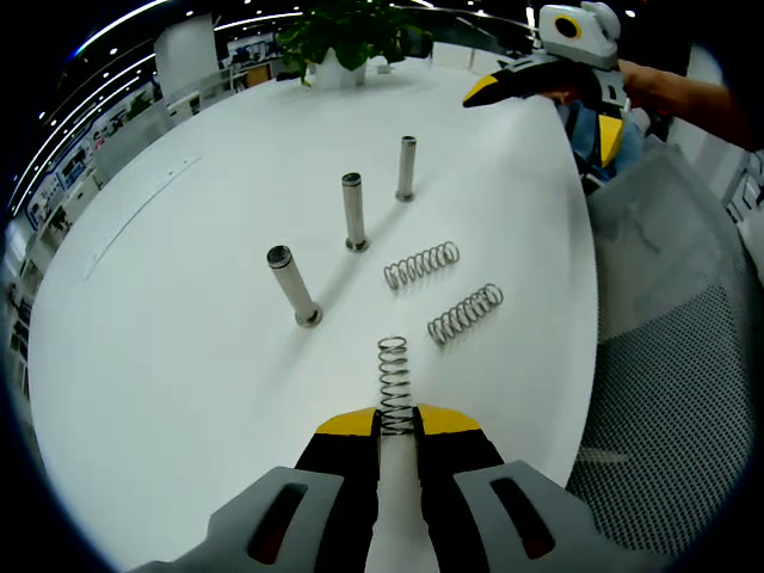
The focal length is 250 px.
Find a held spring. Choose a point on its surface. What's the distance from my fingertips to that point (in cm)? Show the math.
Where the fingertips would meet: pixel (398, 409), depth ≈ 11.6 cm
Held spring: pixel (393, 376), depth ≈ 13.4 cm
Forward = object depth - fingertip depth = 13.4 - 11.6 = 1.8 cm
Right of the fingertips ≈ -0.2 cm
Down from the fingertips ≈ -1.1 cm
Straight-line distance = √(forward² + right² + down²) = √(1.8² + (-0.2)² + (-1.1)²) = 2.1 cm
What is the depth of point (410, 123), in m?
0.328
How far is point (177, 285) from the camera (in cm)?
15.9
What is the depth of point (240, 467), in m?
0.097
